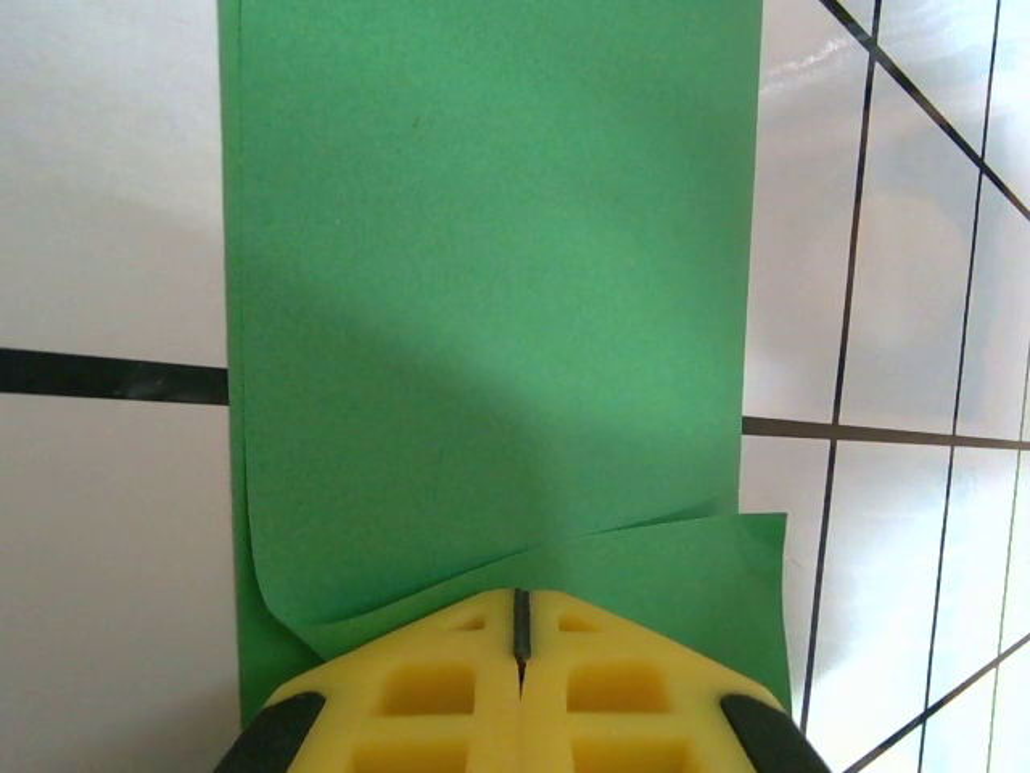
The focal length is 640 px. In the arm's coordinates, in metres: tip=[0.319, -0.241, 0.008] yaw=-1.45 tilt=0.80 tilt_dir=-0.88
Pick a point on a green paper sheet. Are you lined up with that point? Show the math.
Green paper sheet: at (488, 197)
Spot straight below the gripper: (508, 615)
Error right in the picture ~ -0.005 m
Error up in the picture ~ 0.061 m
Picture right, in the arm's axes = (cos(yaw), sin(yaw)) = (cos(-1.45), sin(-1.45)) = (0.121, -0.993)
Picture up, in the arm's axes = (-sin(yaw), cos(yaw)) = (0.993, 0.121)
Move = error right * picture right + error up * picture up = -0.005 * (0.121, -0.993) + 0.061 * (0.993, 0.121) = (0.060, 0.012) m
Target = tip + move = (0.319, -0.241) + (0.060, 0.012) = (0.379, -0.229) m
Length of the move = sqrt(0.060**2 + 0.012**2) = 0.061 m
Lined up (within 0.02 m)? 0.061 >= 0.02, so no
